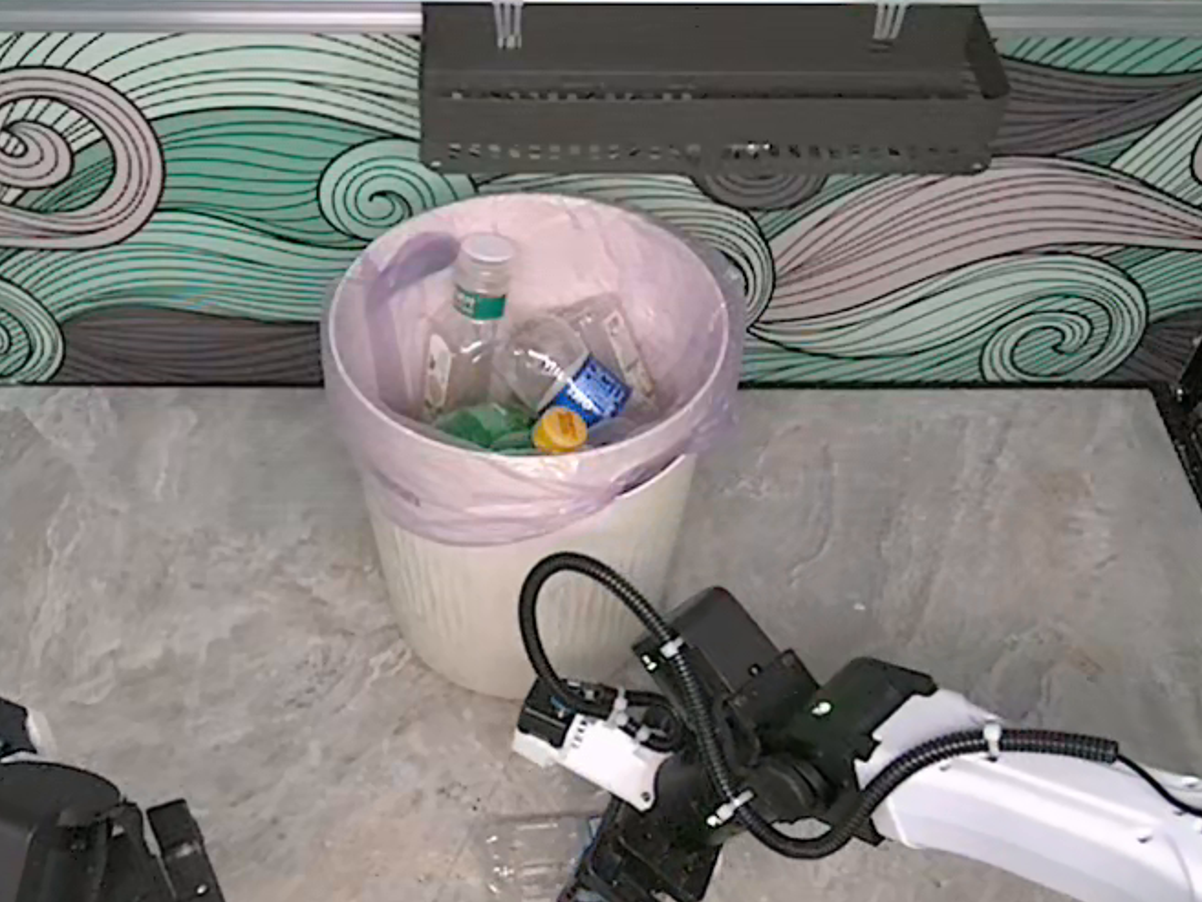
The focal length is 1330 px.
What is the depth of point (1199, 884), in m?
0.482
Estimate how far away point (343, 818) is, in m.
0.964
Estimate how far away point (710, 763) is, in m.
0.678
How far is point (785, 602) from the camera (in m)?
1.072
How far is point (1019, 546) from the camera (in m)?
1.125
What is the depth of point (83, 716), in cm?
101.9
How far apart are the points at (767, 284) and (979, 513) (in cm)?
27.4
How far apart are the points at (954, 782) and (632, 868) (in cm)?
23.6
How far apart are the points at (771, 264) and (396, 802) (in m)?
0.574
